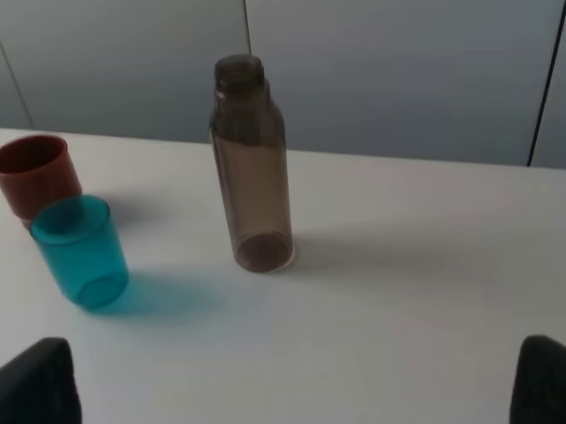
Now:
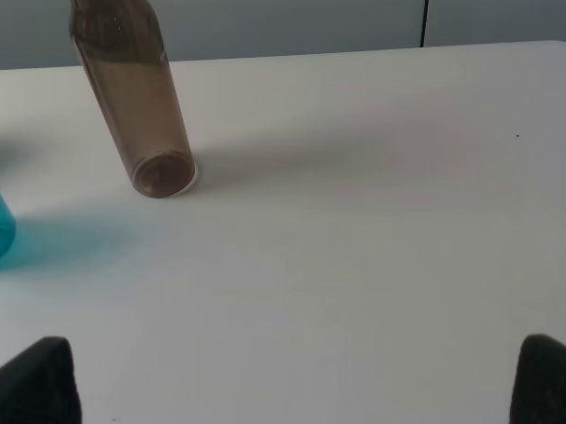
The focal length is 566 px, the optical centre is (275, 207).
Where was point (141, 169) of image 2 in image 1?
[244, 244]
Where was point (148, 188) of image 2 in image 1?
[248, 262]
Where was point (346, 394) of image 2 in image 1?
out of view
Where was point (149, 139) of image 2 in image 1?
[257, 220]
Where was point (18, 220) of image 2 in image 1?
[131, 273]
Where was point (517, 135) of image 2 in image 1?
out of view
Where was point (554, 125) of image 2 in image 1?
out of view
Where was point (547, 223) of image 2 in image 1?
out of view
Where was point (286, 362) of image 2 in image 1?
out of view
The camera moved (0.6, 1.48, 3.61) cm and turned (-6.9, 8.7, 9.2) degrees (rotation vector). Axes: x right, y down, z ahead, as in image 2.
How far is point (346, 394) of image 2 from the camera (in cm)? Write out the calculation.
Match in image 1: out of view, so can't triangulate
Depth by eye ≈ 34.6 cm
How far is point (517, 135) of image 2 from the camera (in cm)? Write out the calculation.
Match in image 1: out of view, so can't triangulate
Depth by eye ≈ 50.8 cm
